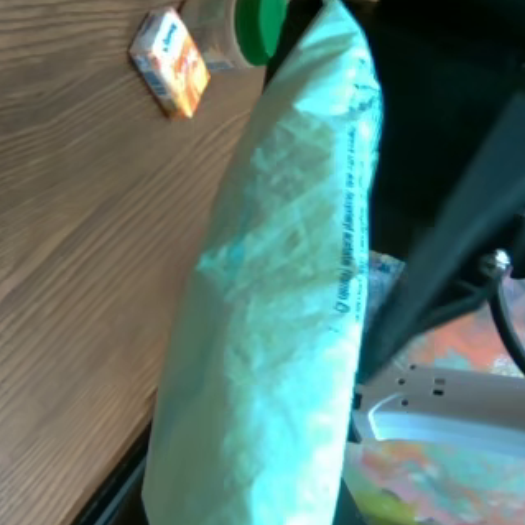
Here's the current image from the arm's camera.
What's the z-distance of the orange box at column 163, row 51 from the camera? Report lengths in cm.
approximately 41.6 centimetres

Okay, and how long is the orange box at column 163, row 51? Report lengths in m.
approximately 0.079 metres

